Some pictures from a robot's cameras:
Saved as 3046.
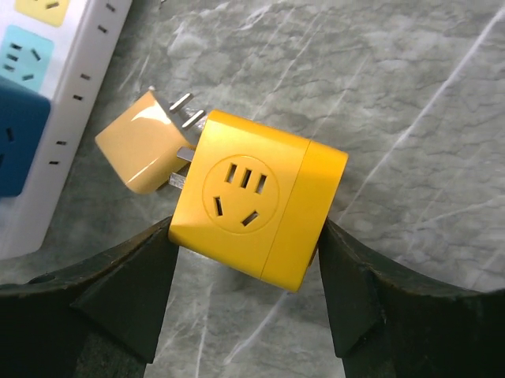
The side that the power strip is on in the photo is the left.
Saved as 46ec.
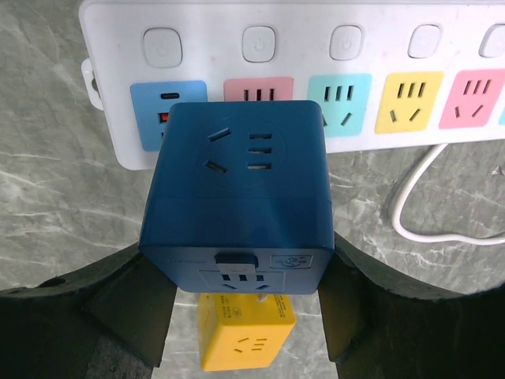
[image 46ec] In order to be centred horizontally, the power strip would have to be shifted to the left.
